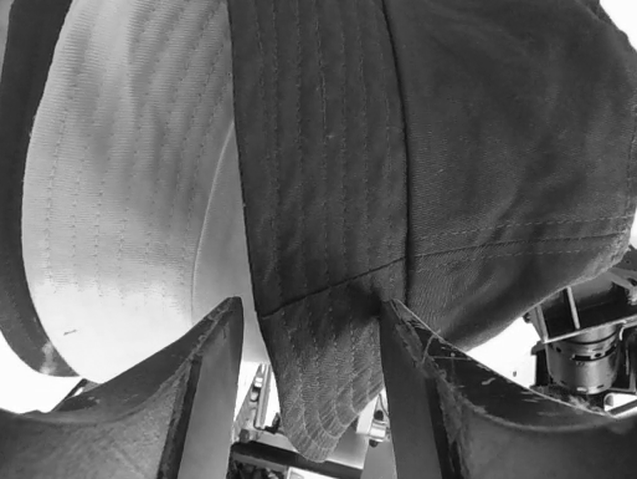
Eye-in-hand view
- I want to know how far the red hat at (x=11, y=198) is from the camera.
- about 13.8 centimetres
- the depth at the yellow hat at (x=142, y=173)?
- about 13.8 centimetres
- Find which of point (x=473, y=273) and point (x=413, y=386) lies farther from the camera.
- point (x=473, y=273)
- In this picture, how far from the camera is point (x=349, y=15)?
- about 13.7 centimetres
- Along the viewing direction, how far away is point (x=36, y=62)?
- about 12.9 centimetres
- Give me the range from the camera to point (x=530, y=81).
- about 15.8 centimetres
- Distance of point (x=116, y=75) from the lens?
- about 13.0 centimetres
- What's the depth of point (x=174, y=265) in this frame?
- about 15.0 centimetres
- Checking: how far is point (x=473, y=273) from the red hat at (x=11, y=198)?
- about 14.4 centimetres
